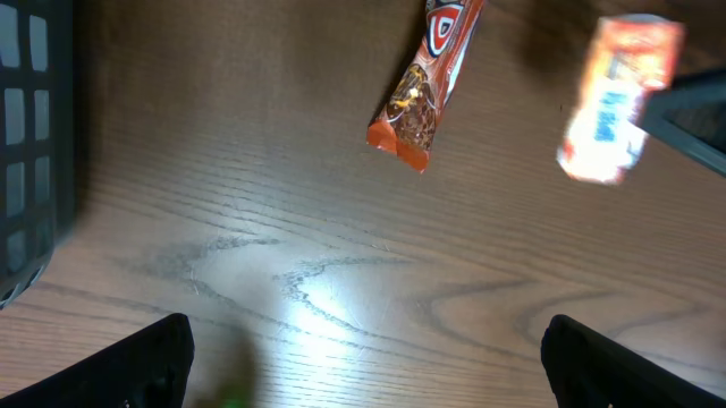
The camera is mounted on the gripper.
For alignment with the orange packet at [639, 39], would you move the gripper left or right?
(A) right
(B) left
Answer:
(A) right
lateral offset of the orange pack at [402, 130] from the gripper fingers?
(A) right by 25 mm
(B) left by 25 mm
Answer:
(A) right by 25 mm
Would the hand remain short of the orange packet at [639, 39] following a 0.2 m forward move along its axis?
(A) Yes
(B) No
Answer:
(B) No
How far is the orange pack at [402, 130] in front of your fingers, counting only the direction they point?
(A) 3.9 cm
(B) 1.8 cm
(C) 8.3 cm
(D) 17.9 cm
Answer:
(D) 17.9 cm
